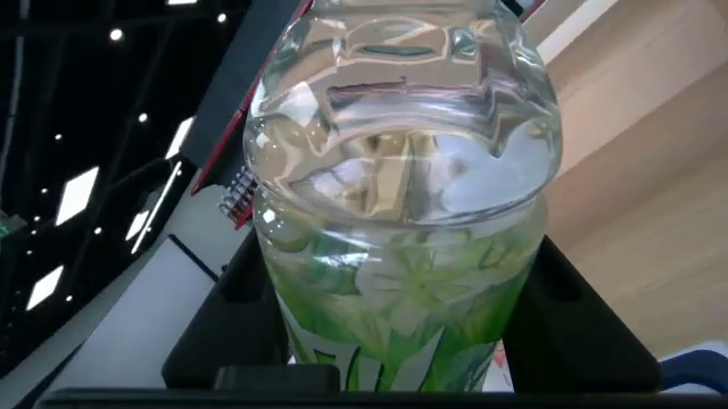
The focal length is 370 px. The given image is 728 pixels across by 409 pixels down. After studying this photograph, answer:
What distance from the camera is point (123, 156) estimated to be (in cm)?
329.0

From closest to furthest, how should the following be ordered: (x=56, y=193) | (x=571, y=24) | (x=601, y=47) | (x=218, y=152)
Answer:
(x=571, y=24), (x=601, y=47), (x=218, y=152), (x=56, y=193)

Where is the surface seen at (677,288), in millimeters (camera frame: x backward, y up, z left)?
(-282, -64, -238)

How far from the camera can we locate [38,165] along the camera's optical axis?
2.612m

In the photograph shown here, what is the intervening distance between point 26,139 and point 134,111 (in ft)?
2.623

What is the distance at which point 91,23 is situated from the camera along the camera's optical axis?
2.330 m

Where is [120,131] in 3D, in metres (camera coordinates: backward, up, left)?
(-3.075, 0.605, 2.025)

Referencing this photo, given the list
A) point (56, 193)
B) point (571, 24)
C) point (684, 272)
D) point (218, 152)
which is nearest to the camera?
point (684, 272)

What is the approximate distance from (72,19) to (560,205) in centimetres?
287.5

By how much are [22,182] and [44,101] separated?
646 millimetres

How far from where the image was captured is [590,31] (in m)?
0.404

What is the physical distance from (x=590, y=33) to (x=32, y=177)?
3429mm

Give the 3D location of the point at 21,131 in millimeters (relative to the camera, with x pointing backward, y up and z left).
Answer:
(-2362, 465, 2187)

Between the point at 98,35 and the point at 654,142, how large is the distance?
304.8cm

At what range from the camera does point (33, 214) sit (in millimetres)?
2835

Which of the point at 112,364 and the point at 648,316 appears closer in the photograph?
the point at 648,316

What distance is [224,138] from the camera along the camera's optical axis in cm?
191.4

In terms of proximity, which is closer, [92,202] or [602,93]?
[602,93]

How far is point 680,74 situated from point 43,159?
3433mm

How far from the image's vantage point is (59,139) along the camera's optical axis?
2.629 metres

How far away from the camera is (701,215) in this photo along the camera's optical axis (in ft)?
0.997

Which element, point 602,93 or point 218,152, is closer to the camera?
point 602,93

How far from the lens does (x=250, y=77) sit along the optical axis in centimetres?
184.9
